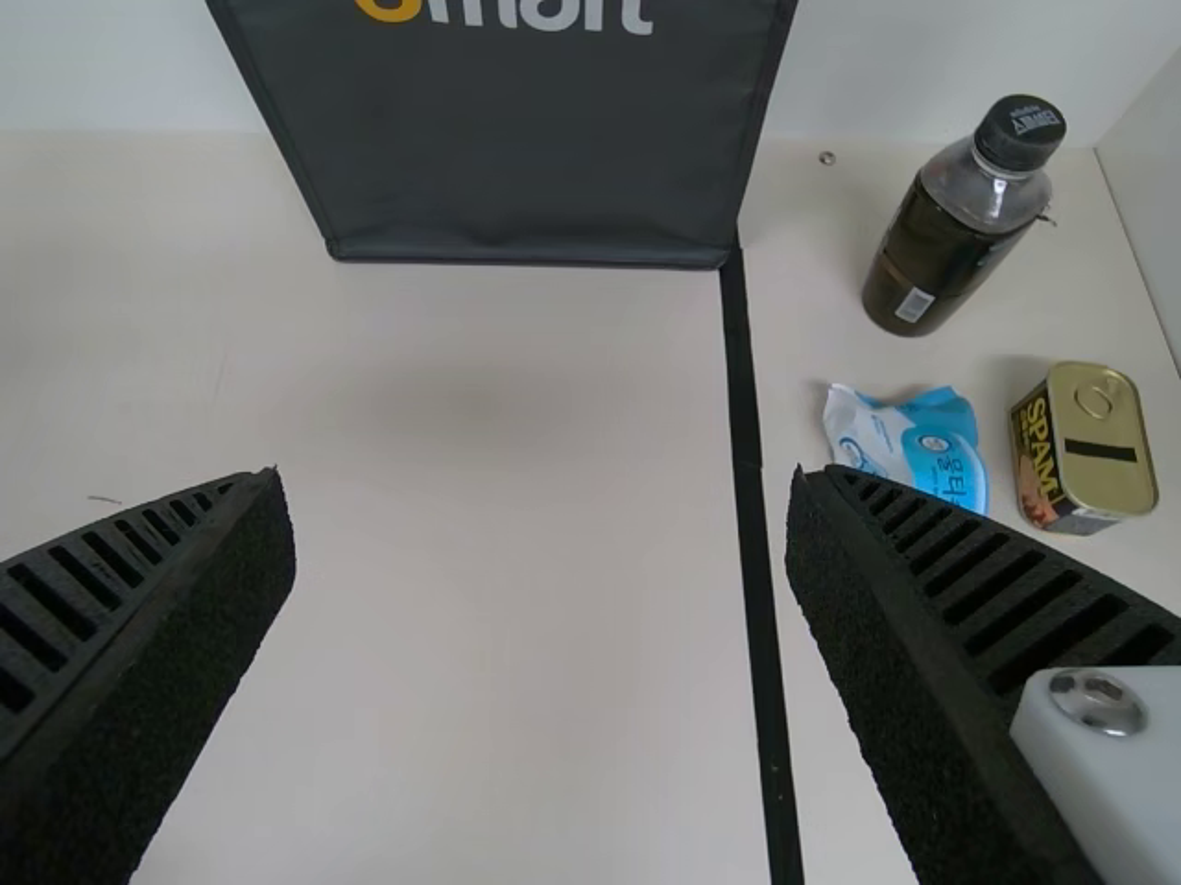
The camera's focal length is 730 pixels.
Input: What would you say the width of the dark bottle is?
[a] 2.8 in
[b] 9.5 in
[c] 6.3 in
[d] 4.2 in
Output: [a] 2.8 in
Input: The dark bottle length?
[a] 9.6 in
[b] 14.0 in
[c] 6.6 in
Output: [c] 6.6 in
Input: What's the spatial distance between the black strip seen at (751, 500) and the SPAM tin seen at (1084, 448)?
[a] 3.9 in
[b] 7.8 in
Output: [b] 7.8 in
